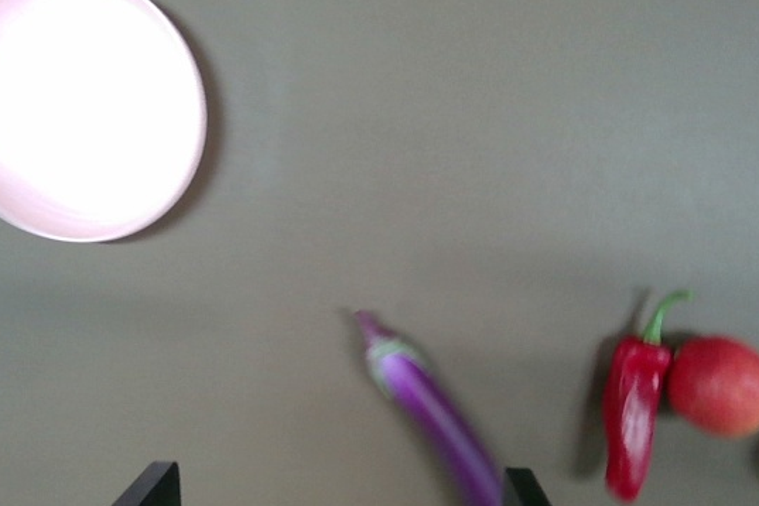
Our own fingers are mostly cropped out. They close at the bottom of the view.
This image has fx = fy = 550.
1. Operator question: is the red chili to the gripper's left in this view? Yes or no?
no
2. Looking at the gripper, is the pink plate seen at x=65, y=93 off to its left or its right? Reply in plain English.
To reach the pink plate, the hand has to go left.
3. What's the forward offset of the pink plate from the fingertips along the tool axis? Reply in plain English.
Projected onto the approach axis, the distance from the fingertips to the pink plate comes to 268 millimetres.
4. Find: distance between gripper tips and the red apple. Reply in plain English.
The red apple lies roughly 365 millimetres from the fingertips.
5. Tell me the distance from the viewpoint to the red chili. Reply in plain English.
The photo places the red chili at a depth of 437 millimetres.
